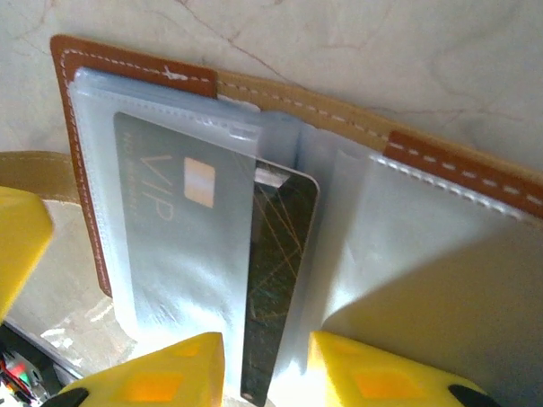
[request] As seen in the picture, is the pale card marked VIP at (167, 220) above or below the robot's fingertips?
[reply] Above
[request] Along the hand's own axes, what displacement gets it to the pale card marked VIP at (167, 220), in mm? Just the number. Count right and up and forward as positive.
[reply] [-27, 29, 18]
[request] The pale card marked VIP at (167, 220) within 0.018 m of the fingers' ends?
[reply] No
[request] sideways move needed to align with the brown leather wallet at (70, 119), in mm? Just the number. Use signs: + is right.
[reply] -61
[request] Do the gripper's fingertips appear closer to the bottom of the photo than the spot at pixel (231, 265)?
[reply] Yes
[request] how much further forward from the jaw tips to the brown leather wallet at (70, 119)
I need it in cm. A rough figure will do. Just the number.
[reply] 4
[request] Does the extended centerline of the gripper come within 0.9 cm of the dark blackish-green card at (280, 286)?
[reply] No
